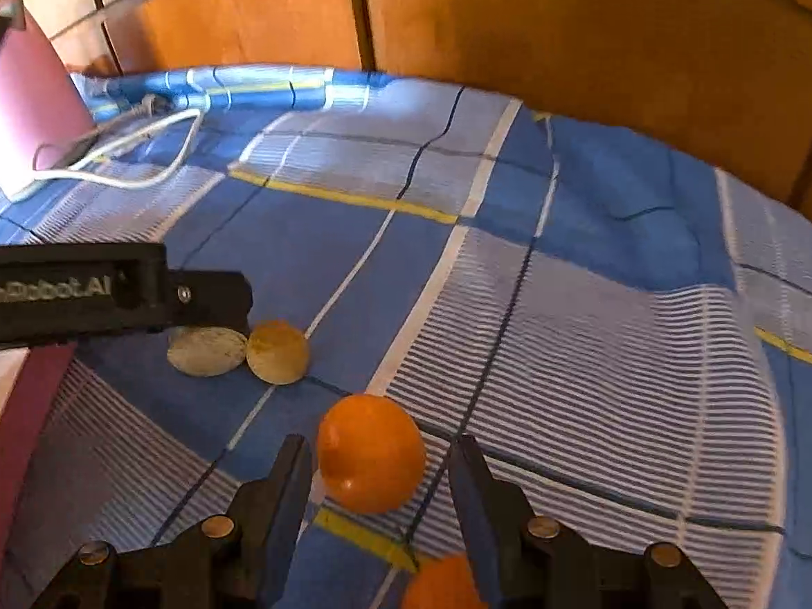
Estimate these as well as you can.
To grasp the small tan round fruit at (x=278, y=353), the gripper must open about 25 millimeters.
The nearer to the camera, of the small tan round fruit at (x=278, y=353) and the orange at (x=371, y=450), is the orange.
